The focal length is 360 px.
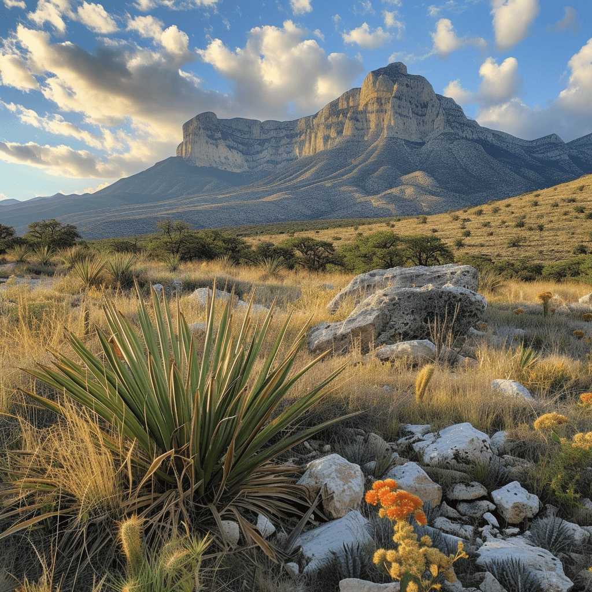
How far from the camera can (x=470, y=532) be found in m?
1.77

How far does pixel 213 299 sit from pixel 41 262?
500 inches

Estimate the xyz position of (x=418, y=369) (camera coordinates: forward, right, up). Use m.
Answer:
(4.17, 1.42, -0.84)

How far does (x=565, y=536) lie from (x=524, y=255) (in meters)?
19.4

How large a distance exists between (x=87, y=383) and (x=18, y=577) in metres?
0.81

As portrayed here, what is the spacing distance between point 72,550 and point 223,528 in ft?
2.29

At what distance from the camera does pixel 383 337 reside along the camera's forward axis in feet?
16.7

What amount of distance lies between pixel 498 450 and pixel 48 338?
435 centimetres

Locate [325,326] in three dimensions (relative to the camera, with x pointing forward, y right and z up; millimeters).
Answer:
(5562, 458, -467)

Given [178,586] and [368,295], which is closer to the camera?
[178,586]

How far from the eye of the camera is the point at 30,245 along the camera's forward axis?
1430 cm

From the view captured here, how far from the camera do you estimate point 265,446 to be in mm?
2518

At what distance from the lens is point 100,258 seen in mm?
8805

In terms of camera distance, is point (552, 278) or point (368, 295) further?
point (552, 278)

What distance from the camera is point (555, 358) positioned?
4.27m

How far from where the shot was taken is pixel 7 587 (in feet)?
4.56

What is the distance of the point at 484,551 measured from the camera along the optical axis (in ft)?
5.26

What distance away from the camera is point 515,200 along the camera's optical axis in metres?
31.8

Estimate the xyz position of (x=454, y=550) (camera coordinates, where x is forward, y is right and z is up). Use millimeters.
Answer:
(1608, 705, -1129)

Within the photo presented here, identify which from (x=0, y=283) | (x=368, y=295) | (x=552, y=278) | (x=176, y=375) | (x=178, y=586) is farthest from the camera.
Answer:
(x=552, y=278)

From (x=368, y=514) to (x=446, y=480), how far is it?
0.58m

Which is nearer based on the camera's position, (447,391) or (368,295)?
(447,391)

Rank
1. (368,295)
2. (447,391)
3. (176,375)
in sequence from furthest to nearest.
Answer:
(368,295) → (447,391) → (176,375)
